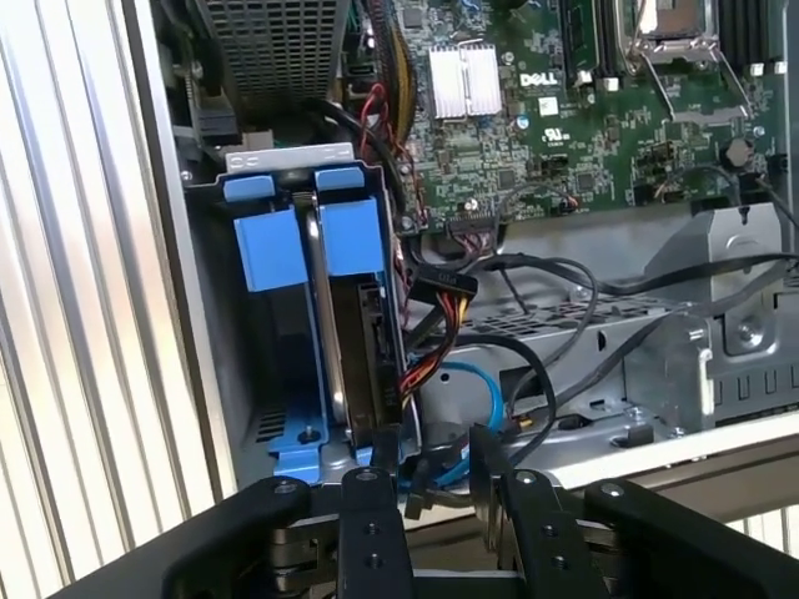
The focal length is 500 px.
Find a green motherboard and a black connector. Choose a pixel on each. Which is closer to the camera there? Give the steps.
Green motherboard: at (594, 144), depth: about 34.4 cm
Black connector: at (431, 280), depth: about 18.1 cm
Comparison: 18.1 < 34.4
Closer to the camera: black connector
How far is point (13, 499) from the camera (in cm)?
31.9
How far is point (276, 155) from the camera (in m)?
0.173
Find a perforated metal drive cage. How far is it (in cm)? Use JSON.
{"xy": [281, 44], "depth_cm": 20.4}
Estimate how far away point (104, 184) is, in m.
0.311
